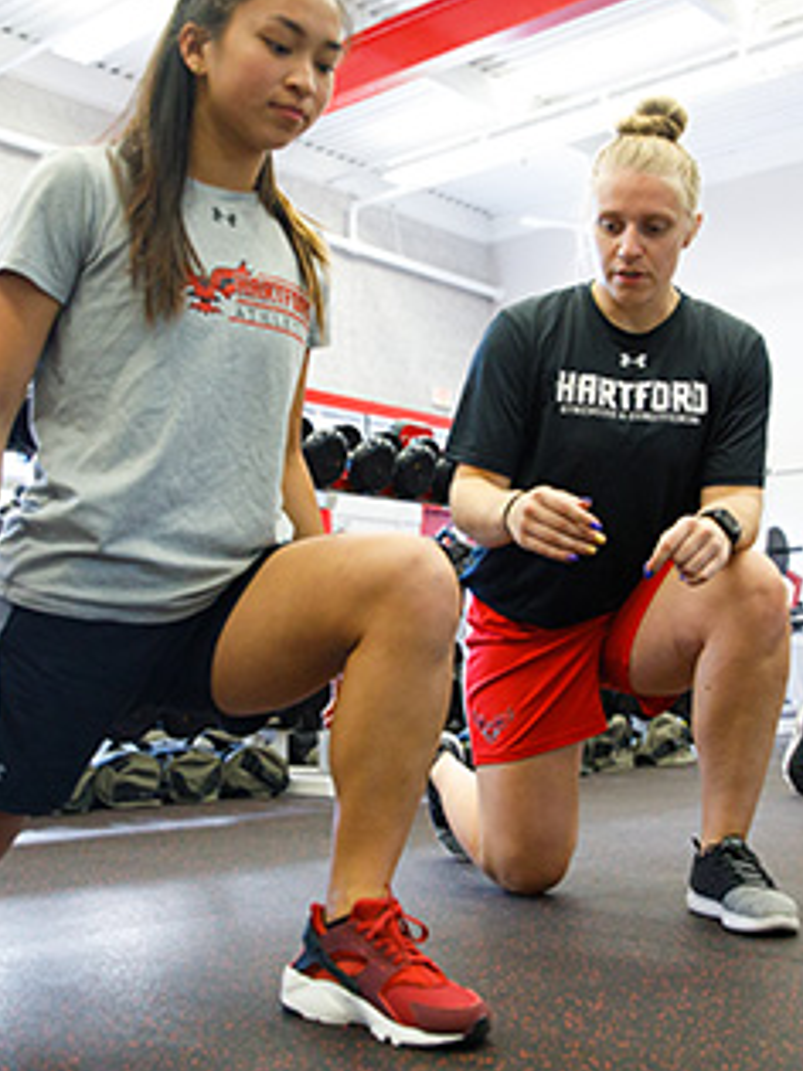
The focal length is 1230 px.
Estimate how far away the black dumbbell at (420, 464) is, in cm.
421.1
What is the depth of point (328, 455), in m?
3.916
